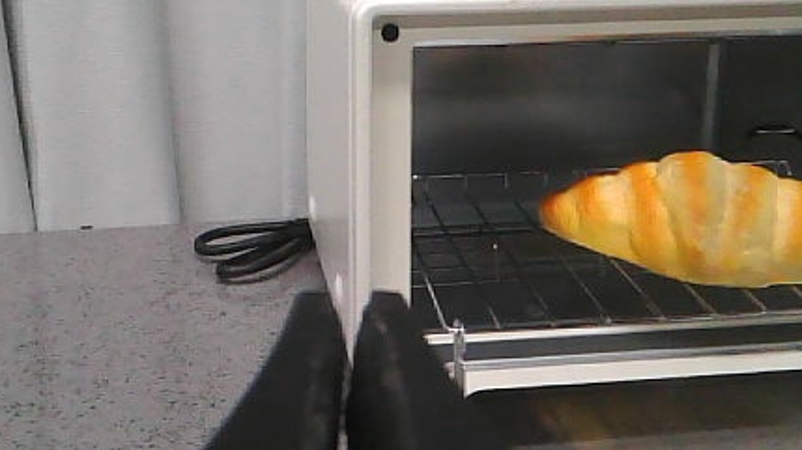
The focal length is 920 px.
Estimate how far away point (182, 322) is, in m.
0.546
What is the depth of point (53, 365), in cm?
50.2
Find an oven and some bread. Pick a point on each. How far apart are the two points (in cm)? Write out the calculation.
Oven: pixel (715, 424), depth ≈ 43.8 cm
Bread: pixel (694, 217), depth ≈ 39.8 cm
Offset across the image ≈ 10.5 cm
Depth offset = 43.8 - 39.8 = 4.0 cm
Total distance = √(offset across the image² + depth offset²) = √(10.5² + 4.0²) = 11.2 cm
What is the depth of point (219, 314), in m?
0.557
